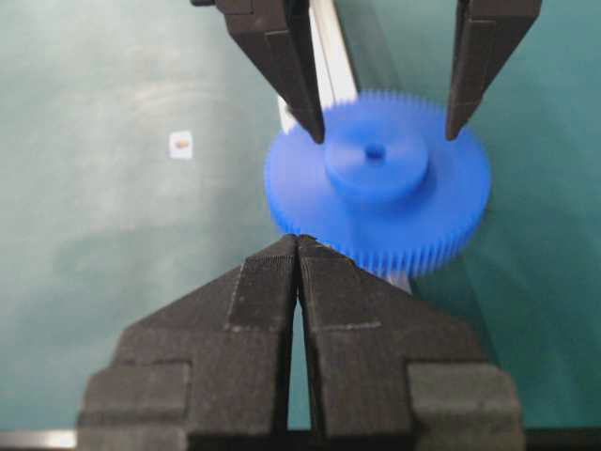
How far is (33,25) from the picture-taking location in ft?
1.96

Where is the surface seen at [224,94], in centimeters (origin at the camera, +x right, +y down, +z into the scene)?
(-6.0, -11.6, 50.5)

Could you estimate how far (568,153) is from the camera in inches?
17.07

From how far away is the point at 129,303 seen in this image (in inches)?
15.17

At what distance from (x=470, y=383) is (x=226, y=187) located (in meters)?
0.37

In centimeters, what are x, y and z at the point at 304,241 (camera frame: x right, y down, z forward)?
(0.2, 0.2, 14.7)

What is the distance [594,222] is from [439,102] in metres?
0.15

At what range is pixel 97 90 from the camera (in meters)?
0.52

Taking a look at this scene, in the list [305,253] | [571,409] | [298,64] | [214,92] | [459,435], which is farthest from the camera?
[214,92]

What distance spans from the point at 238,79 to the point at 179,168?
109 millimetres

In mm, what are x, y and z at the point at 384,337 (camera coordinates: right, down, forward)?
(13, 16, 92)

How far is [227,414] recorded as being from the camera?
0.08 metres

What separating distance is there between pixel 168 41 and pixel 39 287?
0.27m

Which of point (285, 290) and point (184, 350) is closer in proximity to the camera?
point (184, 350)

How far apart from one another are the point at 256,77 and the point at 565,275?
0.956 ft

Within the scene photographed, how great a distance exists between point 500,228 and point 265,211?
157mm

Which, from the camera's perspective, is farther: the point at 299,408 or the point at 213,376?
the point at 299,408

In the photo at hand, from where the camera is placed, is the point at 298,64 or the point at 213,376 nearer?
the point at 213,376

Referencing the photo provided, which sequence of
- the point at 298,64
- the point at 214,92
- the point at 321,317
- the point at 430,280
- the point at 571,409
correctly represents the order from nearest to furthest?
the point at 321,317 < the point at 298,64 < the point at 571,409 < the point at 430,280 < the point at 214,92

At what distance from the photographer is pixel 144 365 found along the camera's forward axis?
8.3 cm

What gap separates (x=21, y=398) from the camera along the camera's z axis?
0.35 meters

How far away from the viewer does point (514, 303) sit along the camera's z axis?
362mm

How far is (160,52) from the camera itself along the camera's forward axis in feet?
1.81
